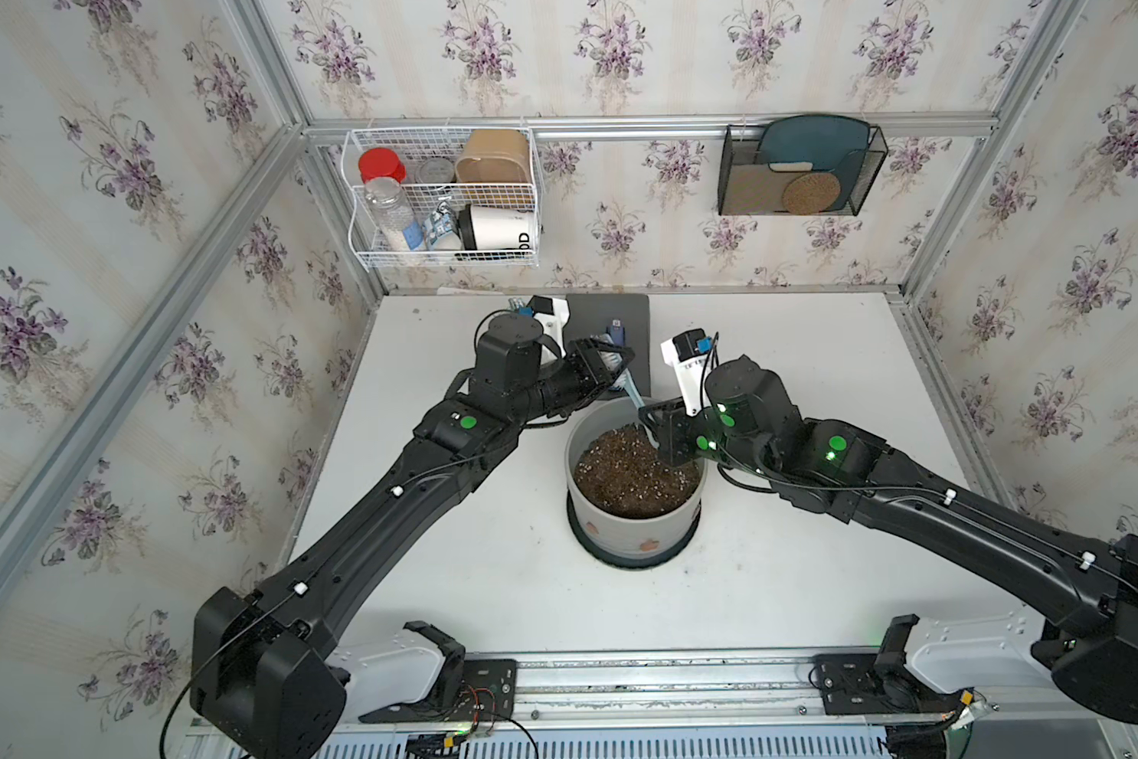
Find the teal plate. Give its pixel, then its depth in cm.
(838, 152), 95.3 cm
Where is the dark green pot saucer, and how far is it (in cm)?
(629, 561), 83.4 cm
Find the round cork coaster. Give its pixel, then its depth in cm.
(806, 193), 98.7 cm
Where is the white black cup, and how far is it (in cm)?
(482, 227), 95.0 cm
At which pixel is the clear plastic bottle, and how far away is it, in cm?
(390, 215), 92.5 cm
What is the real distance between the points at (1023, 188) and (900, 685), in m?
0.811
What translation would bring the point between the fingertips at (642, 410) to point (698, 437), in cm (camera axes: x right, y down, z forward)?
5.8, 1.6, -10.6
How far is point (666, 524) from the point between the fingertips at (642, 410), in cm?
15.3
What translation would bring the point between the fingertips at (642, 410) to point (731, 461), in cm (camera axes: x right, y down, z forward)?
8.9, 3.6, -13.4
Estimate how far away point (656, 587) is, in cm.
83.9
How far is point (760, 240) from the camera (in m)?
1.188
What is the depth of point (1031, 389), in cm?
93.8
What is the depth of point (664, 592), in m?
0.833
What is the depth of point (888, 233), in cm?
117.1
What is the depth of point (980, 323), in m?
1.069
